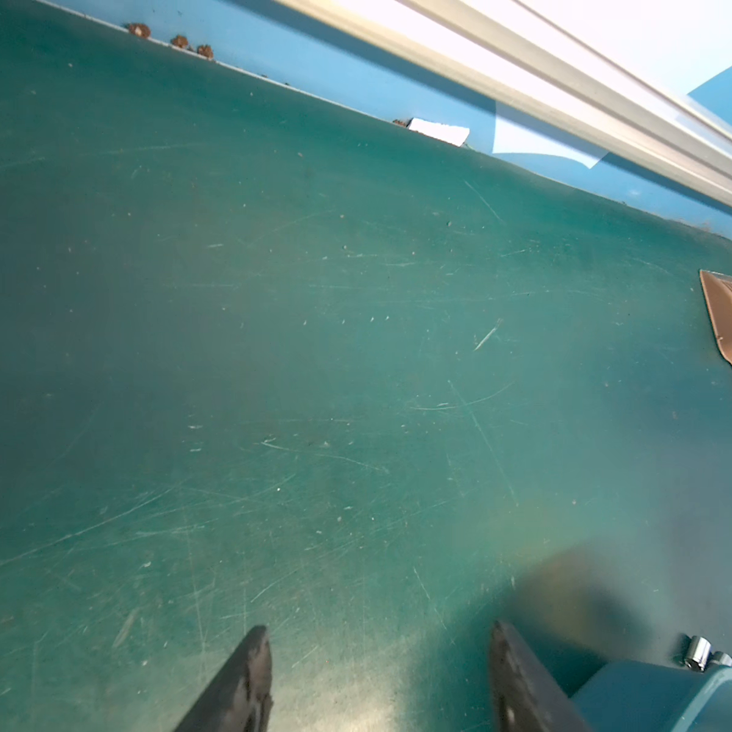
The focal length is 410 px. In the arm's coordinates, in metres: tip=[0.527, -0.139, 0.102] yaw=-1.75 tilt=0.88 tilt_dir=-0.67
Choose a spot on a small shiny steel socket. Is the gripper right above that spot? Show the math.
Small shiny steel socket: at (698, 646)
Spot straight below the gripper: (278, 564)
Gap right in the picture ~ 0.311 m
Gap up in the picture ~ -0.072 m
Picture right, in the arm's axes = (cos(yaw), sin(yaw)) = (cos(-1.75), sin(-1.75)) = (-0.178, -0.984)
Picture up, in the arm's axes = (-sin(yaw), cos(yaw)) = (0.984, -0.178)
Move = gap right * picture right + gap up * picture up = 0.311 * (-0.178, -0.984) + (-0.072) * (0.984, -0.178) = (-0.126, -0.293) m
Target = tip + move = (0.527, -0.139) + (-0.126, -0.293) = (0.401, -0.432) m
Length of the move = sqrt((-0.126)**2 + (-0.293)**2) = 0.319 m
Lined up (within 0.02 m)? 0.319 >= 0.02, so no
